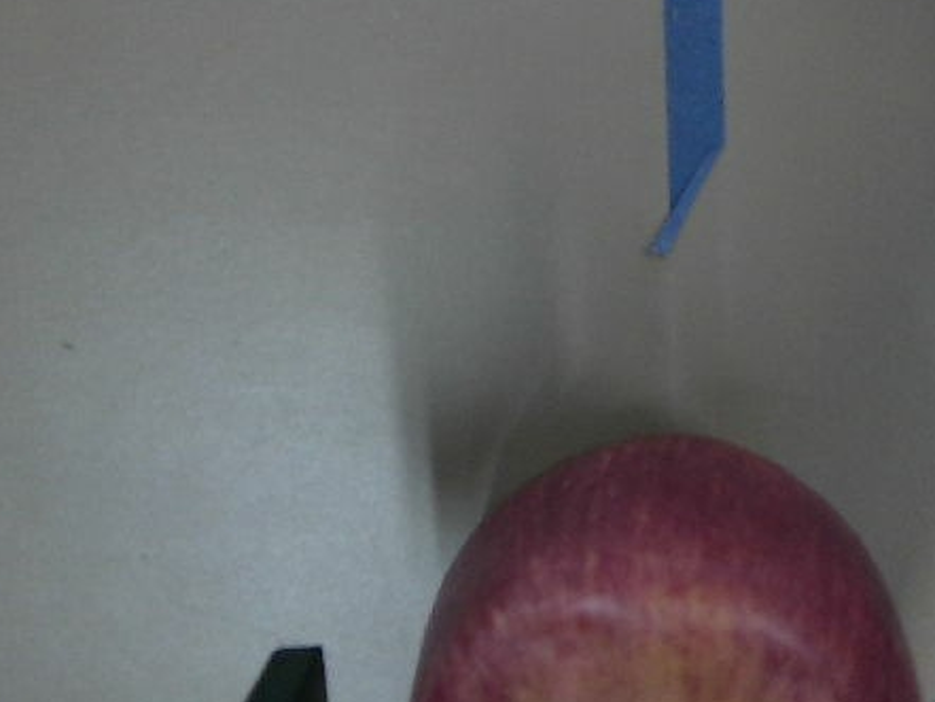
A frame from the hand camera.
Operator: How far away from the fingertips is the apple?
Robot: 3.5 centimetres
